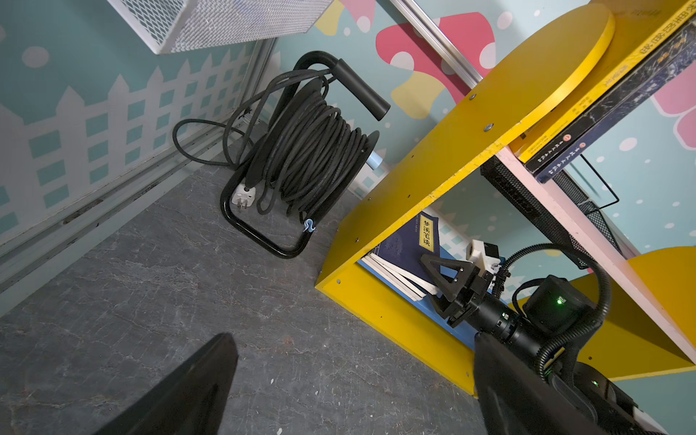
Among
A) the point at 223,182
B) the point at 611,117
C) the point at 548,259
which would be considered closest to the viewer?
the point at 611,117

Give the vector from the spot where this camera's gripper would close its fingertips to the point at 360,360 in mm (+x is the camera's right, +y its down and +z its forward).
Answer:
(18, 224, 383)

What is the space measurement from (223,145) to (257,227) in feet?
0.529

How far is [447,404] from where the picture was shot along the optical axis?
21.67 inches

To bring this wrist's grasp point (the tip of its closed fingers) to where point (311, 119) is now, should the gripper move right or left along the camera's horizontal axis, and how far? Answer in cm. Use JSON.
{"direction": "left", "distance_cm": 6.3}

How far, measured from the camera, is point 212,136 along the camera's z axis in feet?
1.886

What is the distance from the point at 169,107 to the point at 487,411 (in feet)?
1.901

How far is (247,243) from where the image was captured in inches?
18.30

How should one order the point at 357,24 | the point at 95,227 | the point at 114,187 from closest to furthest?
the point at 95,227 < the point at 114,187 < the point at 357,24

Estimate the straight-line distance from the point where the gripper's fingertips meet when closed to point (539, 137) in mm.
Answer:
278

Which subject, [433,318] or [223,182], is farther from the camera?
[223,182]

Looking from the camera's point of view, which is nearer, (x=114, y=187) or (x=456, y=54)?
(x=114, y=187)

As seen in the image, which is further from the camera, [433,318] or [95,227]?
[433,318]

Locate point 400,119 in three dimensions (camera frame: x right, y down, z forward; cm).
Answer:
(13.1, -23.0, 65.3)

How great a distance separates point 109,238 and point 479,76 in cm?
72.7

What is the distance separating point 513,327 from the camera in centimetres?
32.7

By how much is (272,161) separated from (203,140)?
0.933ft

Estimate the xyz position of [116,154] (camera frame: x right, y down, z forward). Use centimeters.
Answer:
(-38.7, -8.7, 39.8)

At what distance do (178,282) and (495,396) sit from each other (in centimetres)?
42.2

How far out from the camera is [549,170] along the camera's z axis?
10.37 inches

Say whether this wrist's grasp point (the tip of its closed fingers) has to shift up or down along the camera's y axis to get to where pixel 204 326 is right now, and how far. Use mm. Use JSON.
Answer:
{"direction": "down", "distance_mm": 109}

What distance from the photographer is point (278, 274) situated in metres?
0.470

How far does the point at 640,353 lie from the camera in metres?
0.429

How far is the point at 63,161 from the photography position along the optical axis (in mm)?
321

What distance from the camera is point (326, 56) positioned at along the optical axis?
358mm

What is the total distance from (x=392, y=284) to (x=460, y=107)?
1.003 feet

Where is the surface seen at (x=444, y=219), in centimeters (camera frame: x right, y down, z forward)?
(30.7, 2.6, 80.5)
